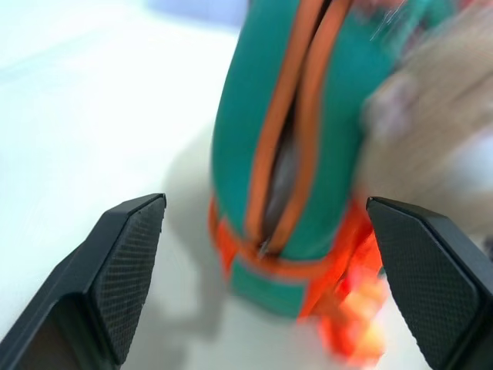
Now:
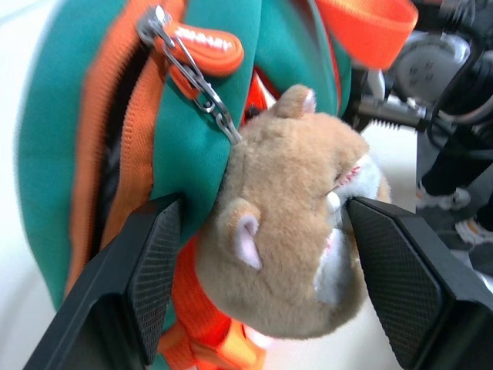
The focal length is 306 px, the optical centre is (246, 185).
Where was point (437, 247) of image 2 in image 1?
on the gripper
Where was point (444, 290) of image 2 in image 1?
on the gripper
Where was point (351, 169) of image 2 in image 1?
out of view
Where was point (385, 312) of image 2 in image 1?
on the gripper
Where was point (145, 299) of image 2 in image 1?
on the gripper
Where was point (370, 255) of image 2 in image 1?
on the gripper
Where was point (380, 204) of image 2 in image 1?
on the gripper
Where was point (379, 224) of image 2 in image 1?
on the gripper
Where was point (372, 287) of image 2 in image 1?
on the gripper
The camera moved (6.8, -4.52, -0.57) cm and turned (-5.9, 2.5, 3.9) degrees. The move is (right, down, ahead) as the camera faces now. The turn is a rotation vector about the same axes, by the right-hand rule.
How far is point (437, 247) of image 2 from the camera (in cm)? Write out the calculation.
Same point in image 1: it moves with the camera, so can't triangulate
Depth ≈ 6.7 cm
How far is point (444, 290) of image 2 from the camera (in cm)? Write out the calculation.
Same point in image 1: it moves with the camera, so can't triangulate
Depth ≈ 5.8 cm
